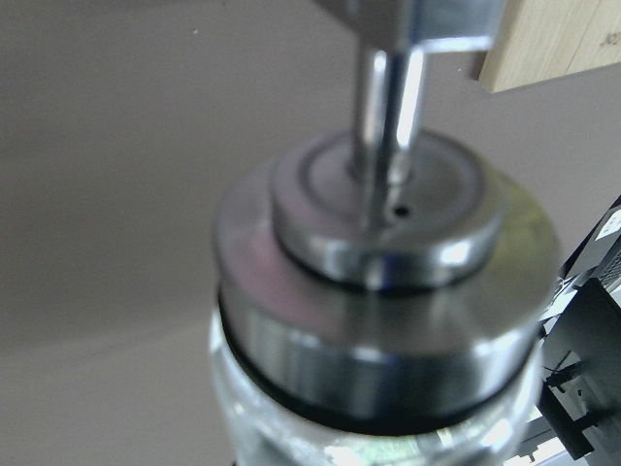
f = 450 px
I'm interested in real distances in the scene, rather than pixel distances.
- straight-line distance the spot at <171, 316> to the spot at <268, 450>: 251 millimeters
- straight-line distance the spot at <336, 125> to the spot at <554, 135>: 232 millimeters
- straight-line distance the spot at <396, 105> to the spot at <501, 421>: 179 millimeters
- more remote of the spot at <156, 250> and the spot at <268, 450>: the spot at <156, 250>
- the spot at <171, 316> distance to camera: 407 millimeters
- the spot at <396, 105> camera depth: 152 millimeters
- the spot at <554, 135> range from camera: 411 millimeters
- distance camera to the spot at <336, 125>: 306 millimeters
